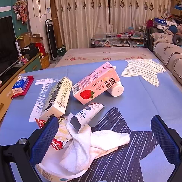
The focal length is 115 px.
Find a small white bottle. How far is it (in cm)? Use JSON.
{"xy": [116, 90], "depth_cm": 31.0}
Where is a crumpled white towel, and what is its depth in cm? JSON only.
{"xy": [97, 142], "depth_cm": 19.6}
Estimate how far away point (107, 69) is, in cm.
27.8
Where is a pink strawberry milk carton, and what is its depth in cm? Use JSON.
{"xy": [97, 83], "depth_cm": 28.5}
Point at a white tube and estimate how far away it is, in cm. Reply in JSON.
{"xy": [86, 115], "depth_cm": 21.0}
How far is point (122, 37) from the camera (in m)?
2.390
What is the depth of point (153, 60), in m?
0.481
